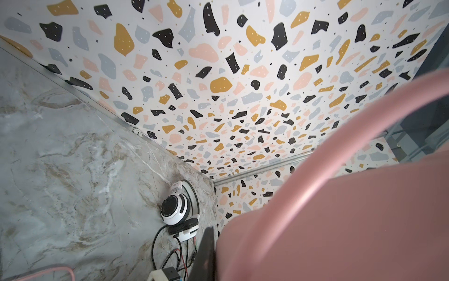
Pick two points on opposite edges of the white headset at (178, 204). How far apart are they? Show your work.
True span ≈ 18.6 cm
Edges: (171, 186), (191, 237)
Apparent span = √((191 - 171)² + (237 - 186)²) = 55 px
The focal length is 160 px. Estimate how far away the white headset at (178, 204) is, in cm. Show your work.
Distance = focal length × true span / apparent span = 160 × 18.6 / 55 = 54.1 cm
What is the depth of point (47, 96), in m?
0.344
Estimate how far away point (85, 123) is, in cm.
40.0
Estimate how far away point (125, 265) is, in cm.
39.0
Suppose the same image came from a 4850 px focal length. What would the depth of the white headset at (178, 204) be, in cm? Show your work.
Distance = focal length × true span / apparent span = 4850 × 18.6 / 55 = 1640.2 cm
